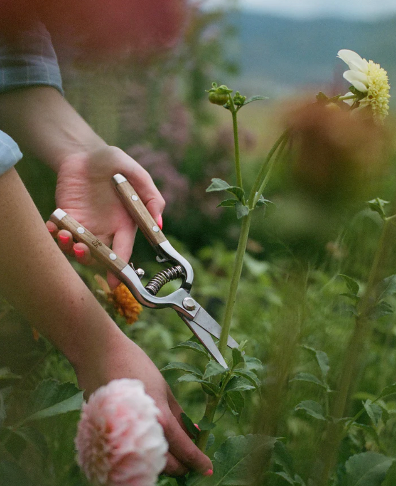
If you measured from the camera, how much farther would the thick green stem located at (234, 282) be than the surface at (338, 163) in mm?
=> 243
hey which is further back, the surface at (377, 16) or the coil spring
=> coil spring
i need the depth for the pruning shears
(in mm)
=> 639
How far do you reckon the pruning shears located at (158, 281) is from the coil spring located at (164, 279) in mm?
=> 10
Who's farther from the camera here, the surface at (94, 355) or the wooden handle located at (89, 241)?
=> wooden handle located at (89, 241)
